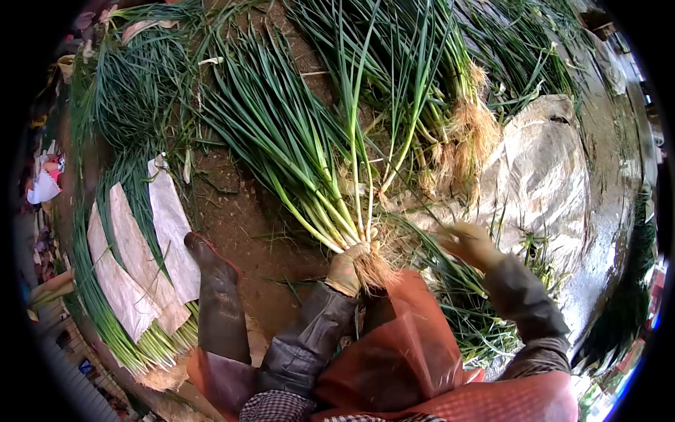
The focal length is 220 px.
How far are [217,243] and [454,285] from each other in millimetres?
762

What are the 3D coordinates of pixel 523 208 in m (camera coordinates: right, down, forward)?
(0.577, -0.014, 0.514)

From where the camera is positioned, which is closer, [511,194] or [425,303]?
[425,303]

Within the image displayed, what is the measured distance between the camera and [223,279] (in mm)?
518

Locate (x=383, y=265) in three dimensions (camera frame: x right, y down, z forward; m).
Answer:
(0.076, 0.102, 0.398)

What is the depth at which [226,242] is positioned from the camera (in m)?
0.60

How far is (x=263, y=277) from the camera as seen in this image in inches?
24.26

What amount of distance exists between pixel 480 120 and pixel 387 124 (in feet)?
0.81

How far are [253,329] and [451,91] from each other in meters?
0.96

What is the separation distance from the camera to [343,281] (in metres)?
0.38

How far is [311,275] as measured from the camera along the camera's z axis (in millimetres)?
610

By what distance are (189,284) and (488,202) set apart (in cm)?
97.5

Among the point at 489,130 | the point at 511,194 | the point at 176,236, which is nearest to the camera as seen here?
the point at 489,130

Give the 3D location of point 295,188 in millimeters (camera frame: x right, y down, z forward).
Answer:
(-105, -52, 472)

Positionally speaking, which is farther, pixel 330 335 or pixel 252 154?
pixel 252 154

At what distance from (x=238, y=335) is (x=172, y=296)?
0.35 m

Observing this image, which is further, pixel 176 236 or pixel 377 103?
pixel 176 236

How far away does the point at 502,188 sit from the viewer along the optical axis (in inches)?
19.97

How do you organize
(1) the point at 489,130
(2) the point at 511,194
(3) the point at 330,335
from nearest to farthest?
(3) the point at 330,335 → (1) the point at 489,130 → (2) the point at 511,194

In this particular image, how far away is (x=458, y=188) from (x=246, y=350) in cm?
67.6

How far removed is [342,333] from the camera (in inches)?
13.96

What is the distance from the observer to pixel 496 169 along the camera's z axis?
0.51 metres

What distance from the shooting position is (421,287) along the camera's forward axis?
40.2 centimetres
